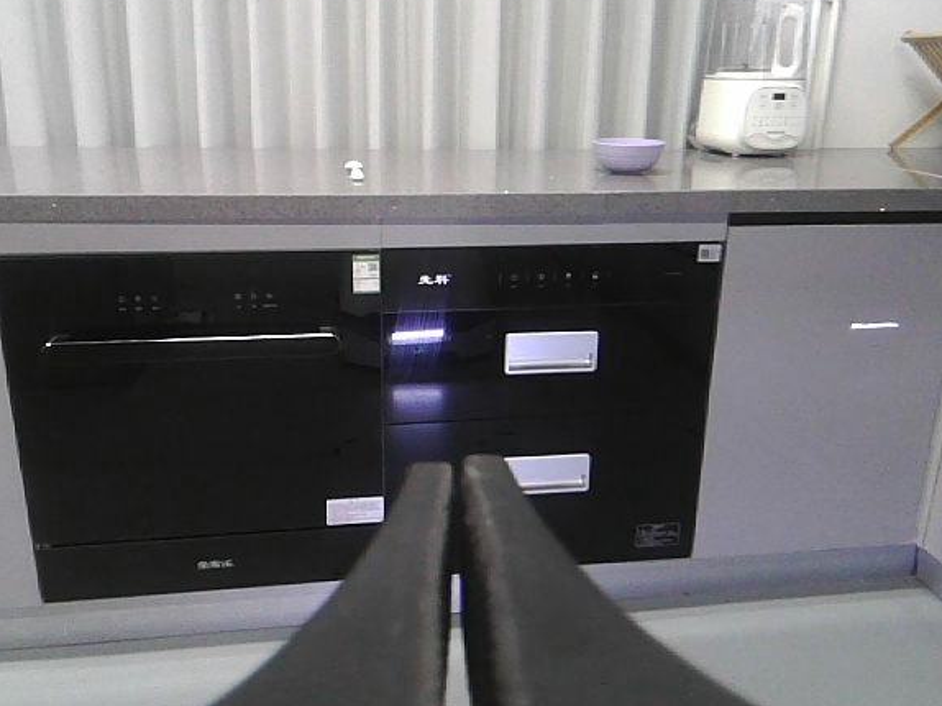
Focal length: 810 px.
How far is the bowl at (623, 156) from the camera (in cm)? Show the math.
Real span ≈ 11.4 cm
Endpoints: (596, 156), (660, 156)
Span in the image = 660 - 596 = 64 px
Depth = focal length × real span / span in the image = 810 × 11.4 / 64 = 144.3 cm
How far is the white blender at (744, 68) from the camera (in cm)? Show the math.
Real span ≈ 21.6 cm
Endpoints: (705, 67), (806, 72)
Span in the image = √((806 - 705)² + (72 - 67)²) = 101 px
Depth = focal length × real span / span in the image = 810 × 21.6 / 101 = 173.2 cm
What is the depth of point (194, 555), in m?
1.405
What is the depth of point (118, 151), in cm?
169.7
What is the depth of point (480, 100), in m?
1.862
